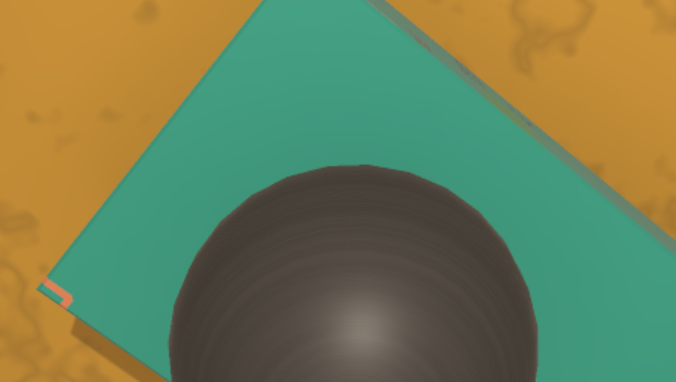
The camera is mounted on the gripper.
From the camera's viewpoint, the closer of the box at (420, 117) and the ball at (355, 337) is the ball.
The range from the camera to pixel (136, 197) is 210 millimeters.
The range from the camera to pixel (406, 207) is 161 millimeters.
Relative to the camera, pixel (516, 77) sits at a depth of 265 millimeters.
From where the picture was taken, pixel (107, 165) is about 274 millimeters away.
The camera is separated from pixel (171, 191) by 209 millimeters.
